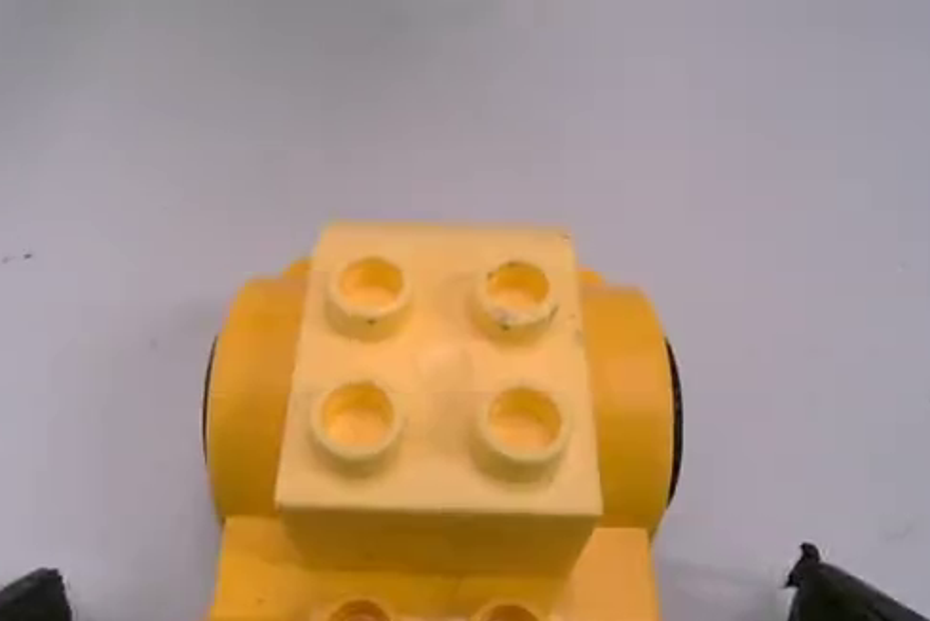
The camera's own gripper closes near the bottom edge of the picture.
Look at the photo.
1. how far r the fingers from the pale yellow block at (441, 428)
30 mm.
